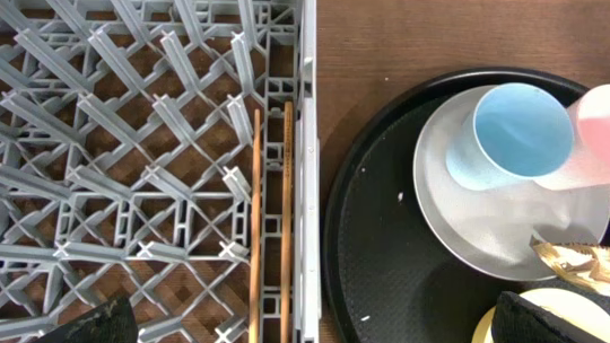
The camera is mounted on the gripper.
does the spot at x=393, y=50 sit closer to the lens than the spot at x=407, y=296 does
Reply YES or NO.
NO
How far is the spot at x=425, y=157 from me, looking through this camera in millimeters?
344 millimetres
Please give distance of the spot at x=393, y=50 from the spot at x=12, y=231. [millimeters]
390 millimetres
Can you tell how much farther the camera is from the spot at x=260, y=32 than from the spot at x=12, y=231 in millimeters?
64 millimetres
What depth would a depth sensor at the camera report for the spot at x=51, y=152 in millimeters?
332 millimetres
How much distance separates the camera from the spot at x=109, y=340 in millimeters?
83 millimetres
